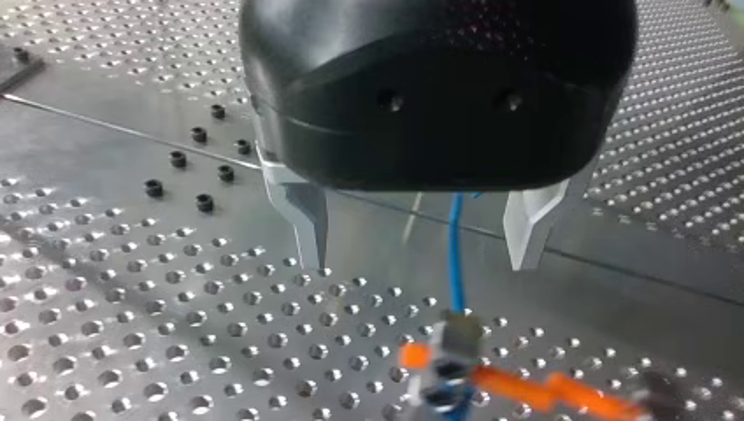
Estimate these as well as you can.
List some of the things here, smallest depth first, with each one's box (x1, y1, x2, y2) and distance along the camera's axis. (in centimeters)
1. blue cable: [449, 193, 465, 312], 30.3 cm
2. black screw: [144, 179, 163, 198], 30.5 cm
3. black screw: [197, 193, 214, 212], 30.7 cm
4. black screw: [170, 151, 188, 168], 32.9 cm
5. black screw: [218, 165, 235, 182], 32.9 cm
6. black screw: [191, 126, 207, 144], 35.0 cm

